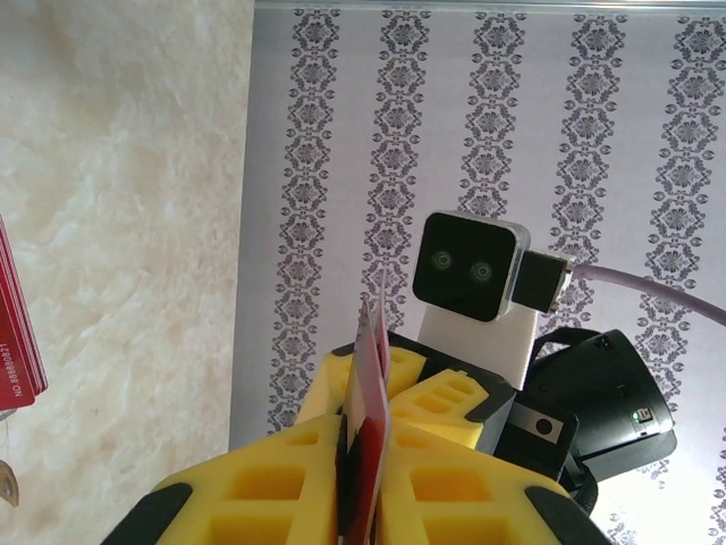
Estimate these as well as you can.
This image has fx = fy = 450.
Q1. Taking depth into account, what's the distance between the spot at pixel (425,436) and the spot at pixel (83,291) in millimetres? Format: JSON
A1. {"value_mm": 332}

Q2. Please tell me the depth of the spot at pixel (254,245) as seen from the camera. Report lengths in millimetres. Format: JSON
A2. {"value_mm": 700}

Q3. Based on this photo, what's the distance between the spot at pixel (551,476) and the spot at pixel (538,179) in millimetres? Format: JSON
A3. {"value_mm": 545}

